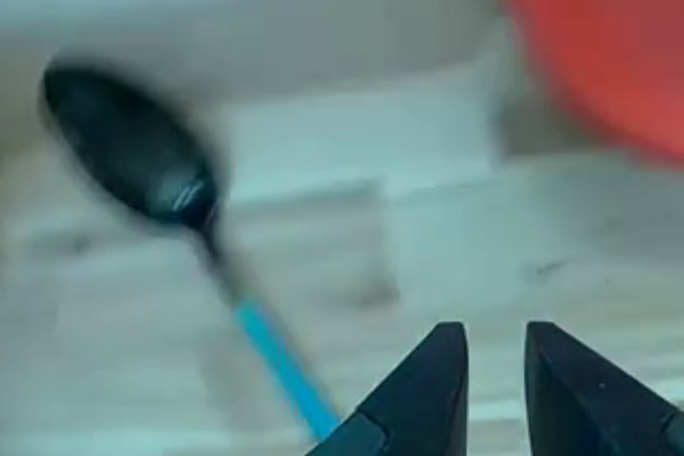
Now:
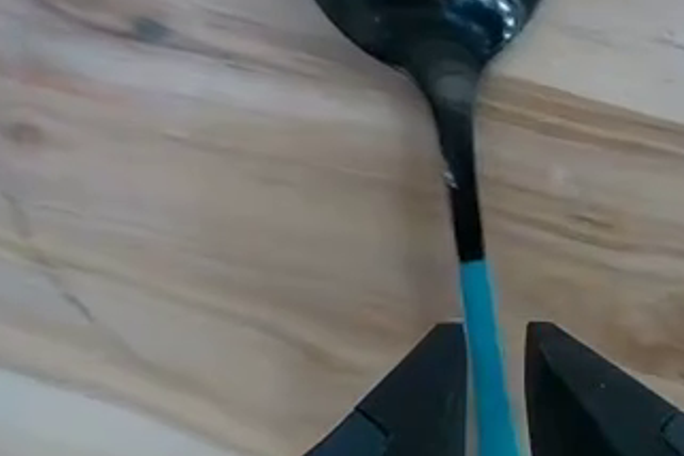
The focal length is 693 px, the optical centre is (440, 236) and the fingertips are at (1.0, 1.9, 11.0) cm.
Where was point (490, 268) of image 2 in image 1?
[254, 300]
